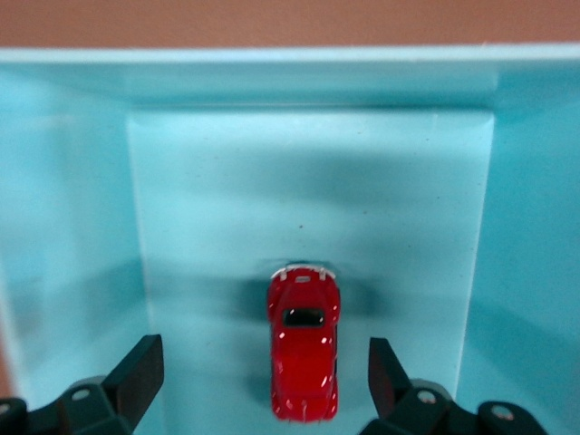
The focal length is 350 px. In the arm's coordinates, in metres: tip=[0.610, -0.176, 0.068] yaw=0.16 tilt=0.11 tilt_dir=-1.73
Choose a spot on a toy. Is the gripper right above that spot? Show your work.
Toy: at (305, 354)
Going straight down, the gripper lands at: (275, 303)
Error right in the image ~ 0.017 m
Error up in the image ~ -0.026 m
Image right, in the arm's axes = (cos(yaw), sin(yaw)) = (cos(0.16), sin(0.16)) = (0.987, 0.159)
Image up, in the arm's axes = (-sin(yaw), cos(yaw)) = (-0.159, 0.987)
Move = error right * image right + error up * image up = 0.017 * (0.987, 0.159) + (-0.026) * (-0.159, 0.987) = (0.021, -0.023) m
Goal = tip + move = (0.610, -0.176) + (0.021, -0.023) = (0.631, -0.199) m
Distance to move = sqrt(0.021**2 + (-0.023)**2) = 0.031 m
Lined up (within 0.02 m)? 0.031 >= 0.02, so no
